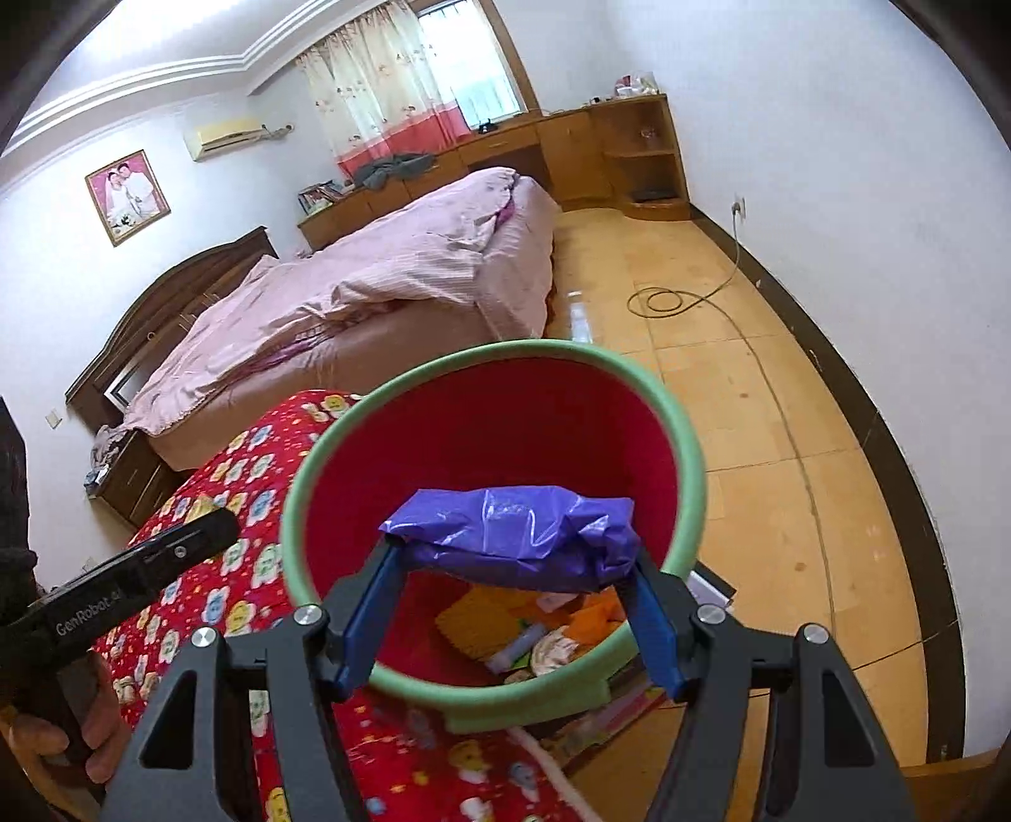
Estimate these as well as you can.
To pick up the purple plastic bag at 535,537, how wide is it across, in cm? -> 3.0 cm
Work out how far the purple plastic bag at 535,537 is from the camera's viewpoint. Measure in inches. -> 4.1 in
